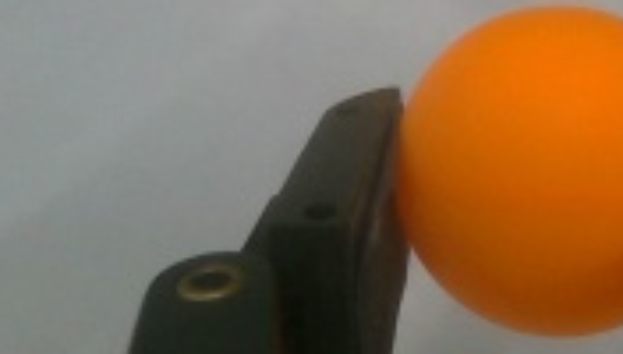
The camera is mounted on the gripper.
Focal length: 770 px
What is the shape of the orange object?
It is round, like a sphere.

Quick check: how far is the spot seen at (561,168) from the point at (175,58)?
13.7 cm

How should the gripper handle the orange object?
It should be held gently, as squeezing too hard could dent it or make it slip away.

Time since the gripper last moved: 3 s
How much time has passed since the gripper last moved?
The gripper last moved 3 seconds ago.

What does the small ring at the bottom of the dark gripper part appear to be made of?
Brass-coloured metal

